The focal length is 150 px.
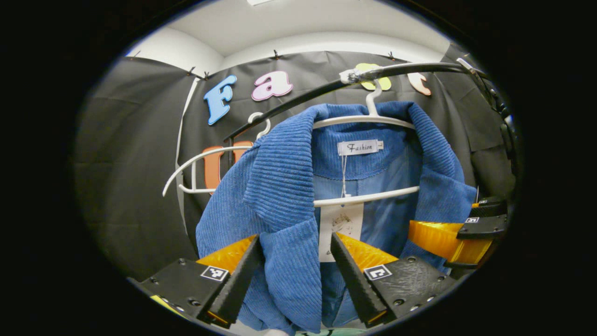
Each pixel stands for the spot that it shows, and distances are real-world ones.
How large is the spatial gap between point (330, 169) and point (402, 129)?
4.03 inches

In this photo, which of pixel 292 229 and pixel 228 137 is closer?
pixel 292 229

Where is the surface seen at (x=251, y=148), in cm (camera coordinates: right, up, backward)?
(-4.3, 2.4, -13.0)

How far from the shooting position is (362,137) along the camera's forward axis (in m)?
0.138

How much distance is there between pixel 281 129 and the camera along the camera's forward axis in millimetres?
115

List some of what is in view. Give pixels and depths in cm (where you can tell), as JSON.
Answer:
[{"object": "black rail", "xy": [303, 96], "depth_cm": 20.0}, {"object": "blue corduroy jacket", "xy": [284, 186], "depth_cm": 10.0}, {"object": "white hanger", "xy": [370, 118]}, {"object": "paper tag", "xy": [341, 228], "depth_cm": 13.8}]

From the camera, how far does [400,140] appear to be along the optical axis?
0.442ft

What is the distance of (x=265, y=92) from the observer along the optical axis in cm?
62.1

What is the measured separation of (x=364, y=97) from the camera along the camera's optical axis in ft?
1.779

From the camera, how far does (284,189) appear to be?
0.100 metres

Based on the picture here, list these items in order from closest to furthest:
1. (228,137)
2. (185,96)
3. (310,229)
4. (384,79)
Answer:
(310,229), (228,137), (384,79), (185,96)

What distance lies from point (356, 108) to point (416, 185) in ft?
0.392

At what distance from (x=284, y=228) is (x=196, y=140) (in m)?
0.814

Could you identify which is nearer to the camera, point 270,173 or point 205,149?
point 270,173

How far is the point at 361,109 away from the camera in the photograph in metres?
0.140

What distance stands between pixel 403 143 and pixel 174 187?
0.880 meters

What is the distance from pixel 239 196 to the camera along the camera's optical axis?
0.126 meters

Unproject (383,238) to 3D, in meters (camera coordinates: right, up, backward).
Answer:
(0.100, -0.089, -0.139)
